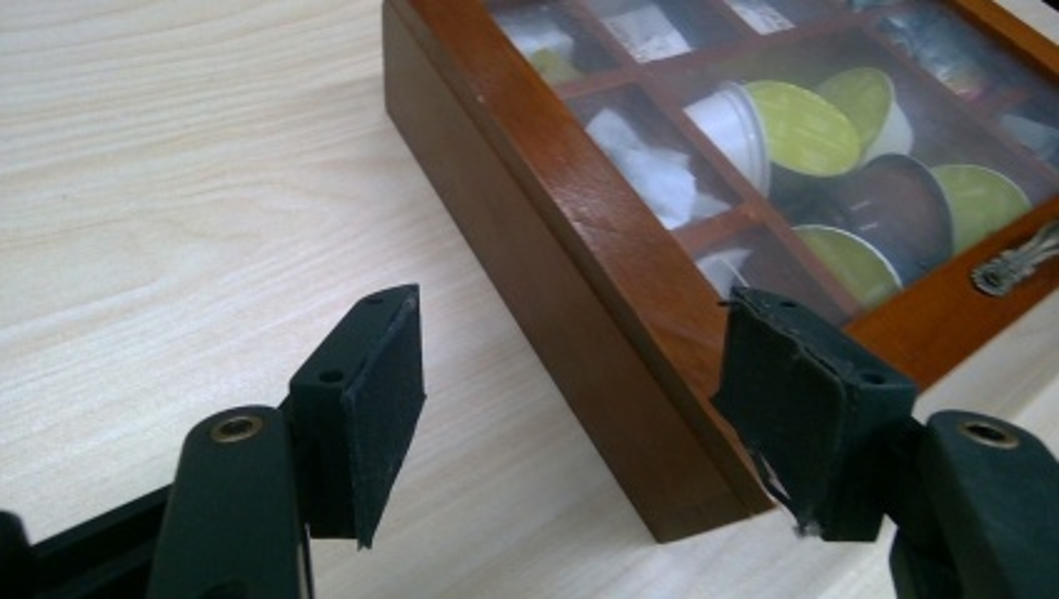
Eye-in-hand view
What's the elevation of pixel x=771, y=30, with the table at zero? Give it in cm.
It's 4.9 centimeters up.

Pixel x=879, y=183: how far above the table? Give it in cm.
It's 5.0 centimeters up.

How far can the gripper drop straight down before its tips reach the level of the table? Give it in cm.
The drop is 6.4 centimeters.

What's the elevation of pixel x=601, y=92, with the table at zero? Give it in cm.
Its height is 5.1 centimeters.

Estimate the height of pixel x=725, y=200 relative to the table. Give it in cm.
Its height is 5.1 centimeters.

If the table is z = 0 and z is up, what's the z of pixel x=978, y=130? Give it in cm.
It's 5.1 centimeters up.

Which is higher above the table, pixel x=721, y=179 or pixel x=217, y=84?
It's pixel x=721, y=179.

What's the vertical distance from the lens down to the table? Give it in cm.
It's 16.2 centimeters up.

